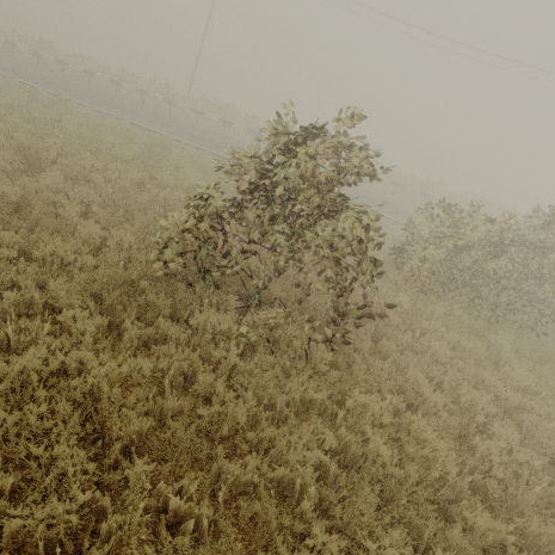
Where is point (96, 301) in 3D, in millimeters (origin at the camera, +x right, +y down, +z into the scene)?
(-2884, 361, 5881)

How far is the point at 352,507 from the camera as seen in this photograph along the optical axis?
168 inches

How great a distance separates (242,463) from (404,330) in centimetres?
570

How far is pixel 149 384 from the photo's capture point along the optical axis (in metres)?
5.04

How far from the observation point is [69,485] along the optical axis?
128 inches

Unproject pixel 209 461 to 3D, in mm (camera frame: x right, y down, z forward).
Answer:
(-792, 2069, 4444)

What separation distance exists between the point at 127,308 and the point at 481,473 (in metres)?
5.52

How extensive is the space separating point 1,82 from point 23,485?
1882 cm

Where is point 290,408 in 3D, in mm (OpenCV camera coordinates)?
(158, 1801, 5473)

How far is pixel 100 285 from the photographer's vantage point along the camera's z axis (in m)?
5.72

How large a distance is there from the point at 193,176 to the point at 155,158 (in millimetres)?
2060

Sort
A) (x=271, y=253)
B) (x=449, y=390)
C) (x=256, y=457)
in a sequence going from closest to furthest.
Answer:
(x=256, y=457) → (x=449, y=390) → (x=271, y=253)

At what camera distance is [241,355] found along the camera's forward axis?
577cm

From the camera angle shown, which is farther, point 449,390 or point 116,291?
point 449,390

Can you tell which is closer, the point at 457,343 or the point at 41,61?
the point at 457,343

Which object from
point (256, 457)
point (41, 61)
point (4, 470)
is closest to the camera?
point (4, 470)

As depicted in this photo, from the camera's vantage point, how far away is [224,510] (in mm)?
4047

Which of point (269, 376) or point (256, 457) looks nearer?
point (256, 457)

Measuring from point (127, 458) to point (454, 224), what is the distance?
979 centimetres

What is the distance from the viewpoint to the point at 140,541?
3510mm

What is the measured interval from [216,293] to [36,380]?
345 centimetres

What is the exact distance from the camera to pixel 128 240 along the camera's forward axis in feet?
23.5
